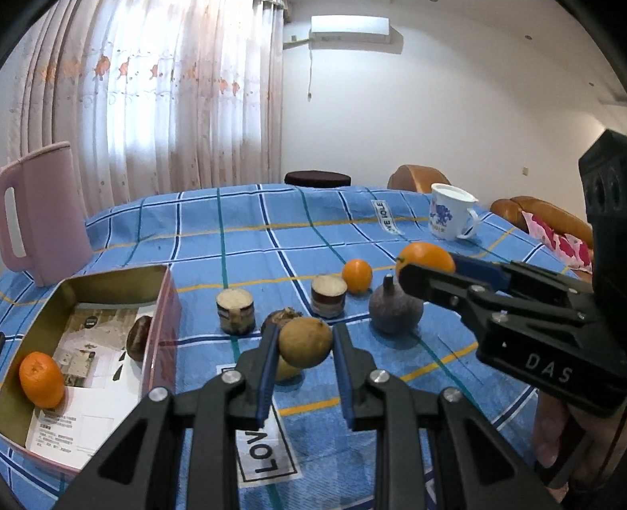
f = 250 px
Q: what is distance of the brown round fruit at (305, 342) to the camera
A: I'd say 10.3 cm.
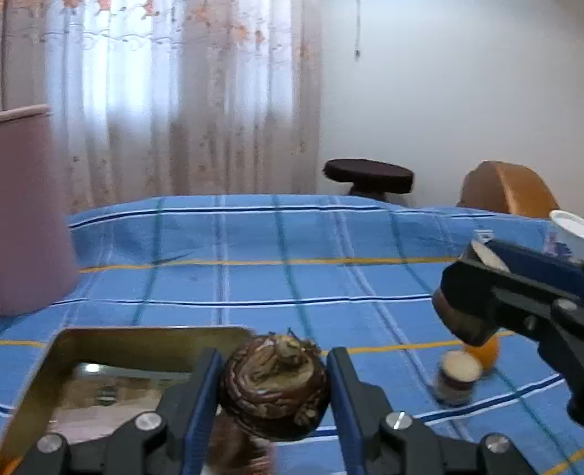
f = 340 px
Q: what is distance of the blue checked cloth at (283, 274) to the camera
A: I'd say 38.4 cm.
